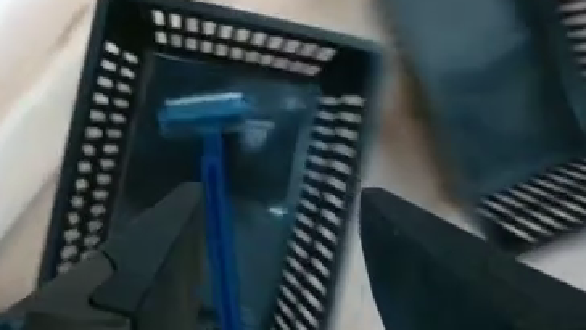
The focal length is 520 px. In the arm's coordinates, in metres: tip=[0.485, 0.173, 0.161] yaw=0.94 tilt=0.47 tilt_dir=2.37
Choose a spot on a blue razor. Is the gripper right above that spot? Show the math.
Blue razor: at (218, 200)
Spot straight below the gripper: (238, 190)
Gap right in the image ≈ -0.009 m
Gap up in the image ≈ -0.004 m
Image right, in the arm's axes = (cos(yaw), sin(yaw)) = (cos(0.94), sin(0.94)) = (0.590, 0.808)
Image up, in the arm's axes = (-sin(yaw), cos(yaw)) = (-0.808, 0.590)
Move = gap right × image right + gap up × image up = -0.009 × (0.590, 0.808) + (-0.004) × (-0.808, 0.590) = (-0.002, -0.010) m
New position = tip + move = (0.485, 0.173) + (-0.002, -0.010) = (0.483, 0.163) m
Length of the move = √((-0.002)² + (-0.010)²) = 0.010 m
Lined up (within 0.02 m)? 0.010 < 0.02, so yes
